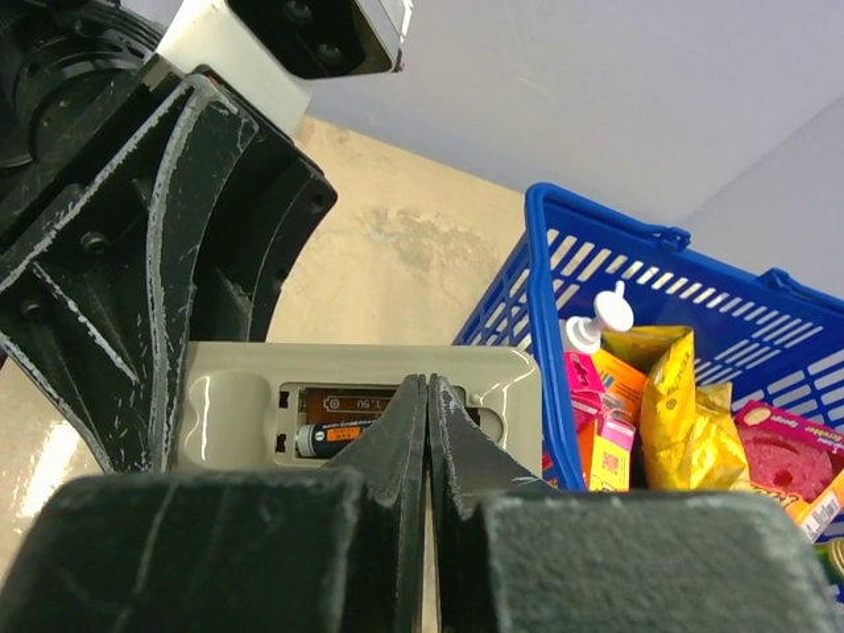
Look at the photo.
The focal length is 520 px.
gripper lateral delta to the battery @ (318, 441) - 3.3 centimeters to the left.
